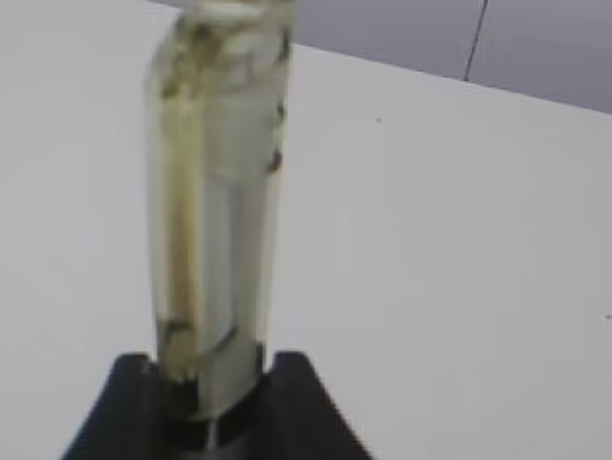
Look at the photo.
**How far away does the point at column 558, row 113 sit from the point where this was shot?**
782 millimeters.

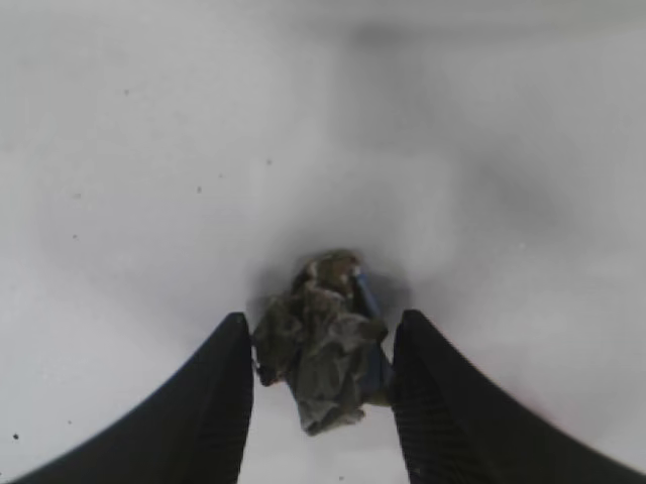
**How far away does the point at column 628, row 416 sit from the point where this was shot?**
133 millimeters.

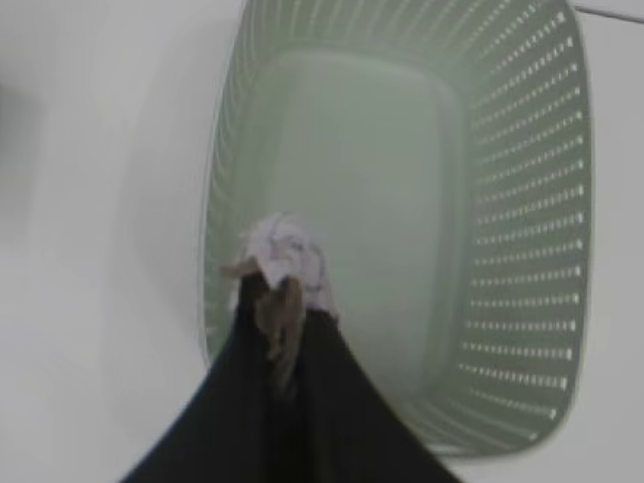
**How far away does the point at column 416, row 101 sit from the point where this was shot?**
391 millimeters.

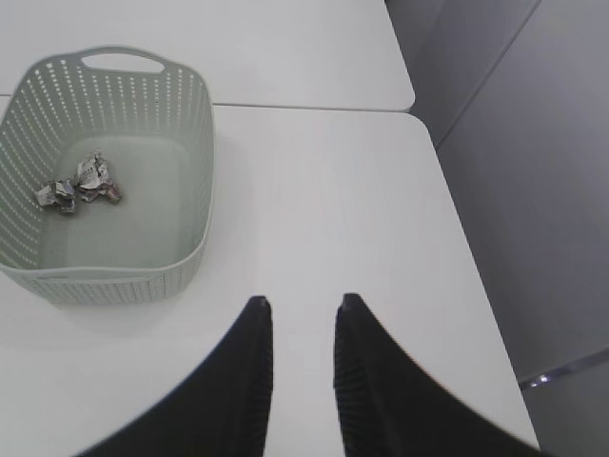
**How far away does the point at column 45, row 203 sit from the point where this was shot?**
402 millimeters.

